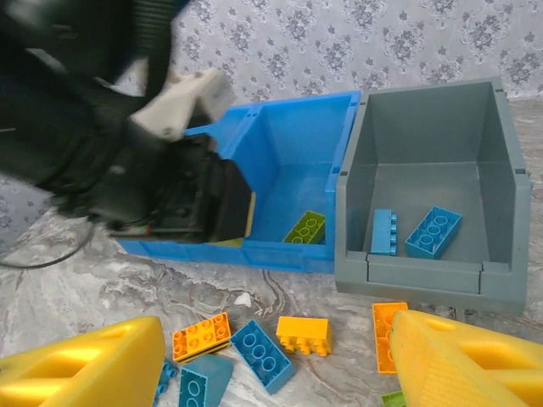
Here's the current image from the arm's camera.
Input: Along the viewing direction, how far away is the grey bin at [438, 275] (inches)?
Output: 11.1
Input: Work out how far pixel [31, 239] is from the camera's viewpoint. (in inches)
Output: 24.3
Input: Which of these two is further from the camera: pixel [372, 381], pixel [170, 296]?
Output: pixel [170, 296]
